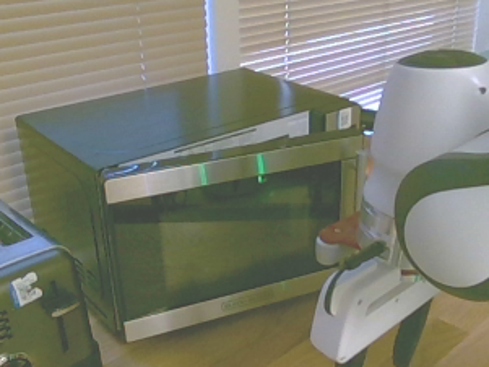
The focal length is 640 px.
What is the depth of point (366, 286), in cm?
52.6
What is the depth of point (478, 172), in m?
0.388
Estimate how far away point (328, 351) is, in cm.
54.4
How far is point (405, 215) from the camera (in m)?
0.428
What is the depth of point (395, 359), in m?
0.687
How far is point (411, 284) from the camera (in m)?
0.590
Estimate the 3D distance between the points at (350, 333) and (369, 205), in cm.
10.9
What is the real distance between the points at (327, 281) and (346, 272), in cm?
2.5
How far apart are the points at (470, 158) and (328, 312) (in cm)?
19.8
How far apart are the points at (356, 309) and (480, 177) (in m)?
0.184
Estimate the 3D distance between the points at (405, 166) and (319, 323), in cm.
15.2
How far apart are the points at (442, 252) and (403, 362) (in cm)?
31.4
